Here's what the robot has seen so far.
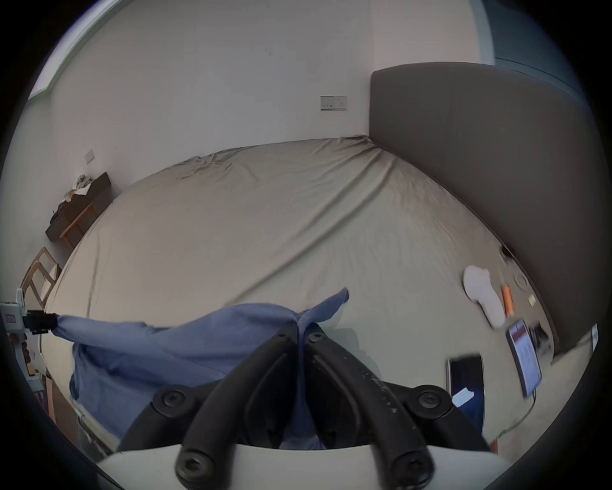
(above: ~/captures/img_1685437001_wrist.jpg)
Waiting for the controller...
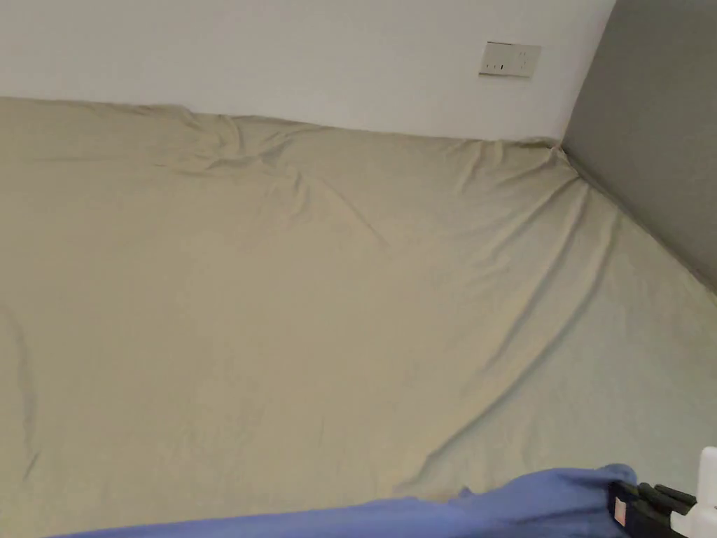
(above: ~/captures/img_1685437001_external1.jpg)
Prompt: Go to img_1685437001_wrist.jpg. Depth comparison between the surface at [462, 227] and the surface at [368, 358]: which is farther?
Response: The surface at [462, 227]

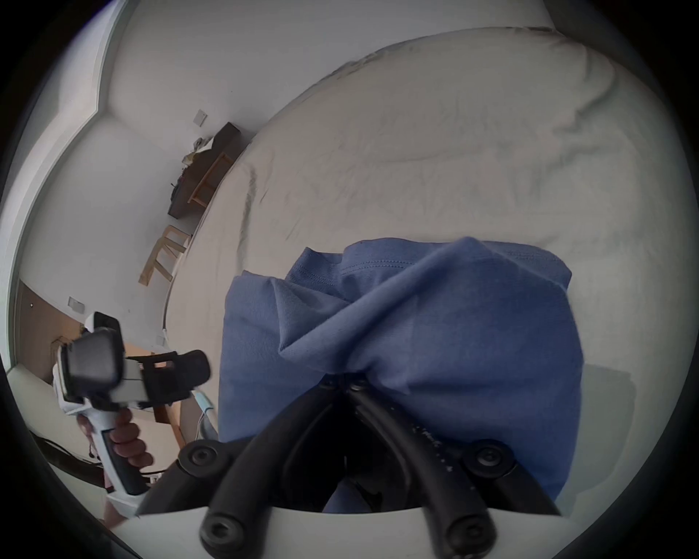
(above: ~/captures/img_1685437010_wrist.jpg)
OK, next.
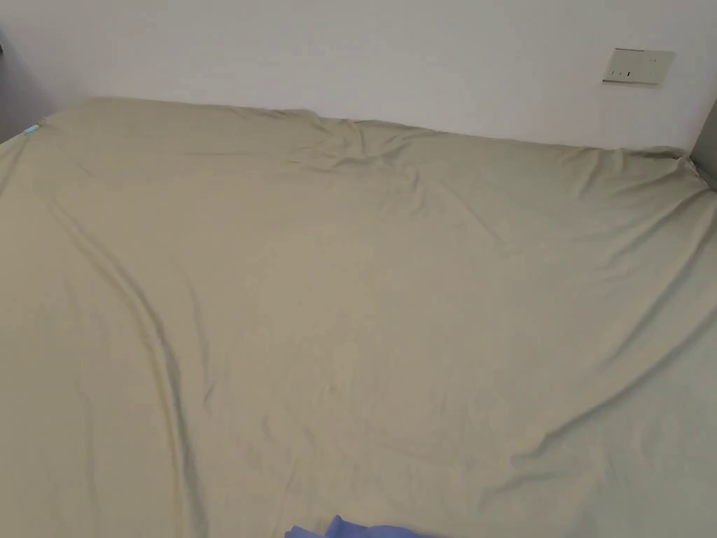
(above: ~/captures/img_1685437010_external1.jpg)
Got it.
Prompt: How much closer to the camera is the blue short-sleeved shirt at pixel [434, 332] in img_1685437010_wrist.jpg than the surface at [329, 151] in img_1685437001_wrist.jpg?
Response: 76.7 cm

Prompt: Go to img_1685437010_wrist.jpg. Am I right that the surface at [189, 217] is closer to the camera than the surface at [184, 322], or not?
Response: Nope

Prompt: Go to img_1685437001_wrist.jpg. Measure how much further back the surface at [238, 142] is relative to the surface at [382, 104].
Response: 29.1 cm

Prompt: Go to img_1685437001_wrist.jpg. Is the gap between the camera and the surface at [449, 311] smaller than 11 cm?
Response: Nope

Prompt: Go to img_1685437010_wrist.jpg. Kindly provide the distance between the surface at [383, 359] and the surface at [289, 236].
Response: 17.7 cm

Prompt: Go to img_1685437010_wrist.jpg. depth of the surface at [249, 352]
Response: 12.5 cm

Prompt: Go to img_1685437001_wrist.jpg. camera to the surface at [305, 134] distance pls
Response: 108.8 cm

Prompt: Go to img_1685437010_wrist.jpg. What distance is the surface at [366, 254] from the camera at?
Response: 13.1 cm

